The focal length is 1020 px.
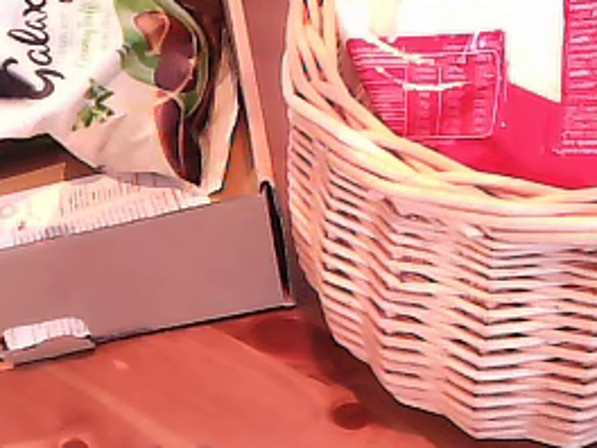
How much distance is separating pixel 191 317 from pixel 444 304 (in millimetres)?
126

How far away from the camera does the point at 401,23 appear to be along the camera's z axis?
33.1 centimetres

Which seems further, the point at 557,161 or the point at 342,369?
the point at 342,369

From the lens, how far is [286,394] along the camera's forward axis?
1.230 ft

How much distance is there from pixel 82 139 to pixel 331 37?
155 millimetres

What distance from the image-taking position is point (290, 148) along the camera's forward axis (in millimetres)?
326

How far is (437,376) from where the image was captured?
12.90 inches

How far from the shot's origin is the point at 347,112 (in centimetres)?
29.7

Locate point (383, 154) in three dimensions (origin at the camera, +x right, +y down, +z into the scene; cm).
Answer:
(2.2, -1.8, 28.0)

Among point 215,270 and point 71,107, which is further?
point 71,107

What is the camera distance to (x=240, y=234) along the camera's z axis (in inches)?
14.37

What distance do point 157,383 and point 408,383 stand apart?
0.099 metres

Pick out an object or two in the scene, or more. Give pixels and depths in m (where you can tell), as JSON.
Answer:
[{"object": "white Galaxy bag", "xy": [84, 48], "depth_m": 0.446}, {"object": "flat white paper", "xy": [71, 216]}]

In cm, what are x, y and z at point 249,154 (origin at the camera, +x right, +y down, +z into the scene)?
(-2.2, -3.1, 45.9)

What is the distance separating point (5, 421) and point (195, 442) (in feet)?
0.246

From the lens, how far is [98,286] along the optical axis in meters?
0.370

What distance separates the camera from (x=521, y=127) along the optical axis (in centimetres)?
32.5

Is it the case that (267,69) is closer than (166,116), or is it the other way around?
(166,116)
